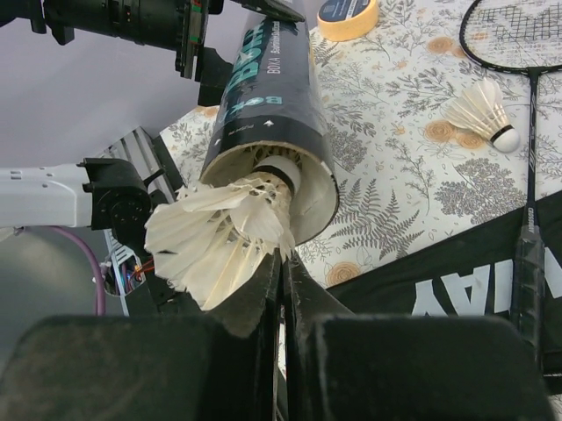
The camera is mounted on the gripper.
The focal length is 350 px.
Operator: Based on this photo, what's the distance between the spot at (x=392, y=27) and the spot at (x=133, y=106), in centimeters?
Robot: ~50.7 centimeters.
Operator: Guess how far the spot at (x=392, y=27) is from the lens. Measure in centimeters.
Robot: ~60.0 centimeters.
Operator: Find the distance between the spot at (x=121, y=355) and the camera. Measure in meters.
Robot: ~0.031 meters.
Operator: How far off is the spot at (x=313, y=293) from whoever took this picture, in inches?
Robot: ~3.7 inches.
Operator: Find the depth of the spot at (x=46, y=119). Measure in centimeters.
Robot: ~61.6 centimeters.
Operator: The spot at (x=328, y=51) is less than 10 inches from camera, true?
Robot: No.
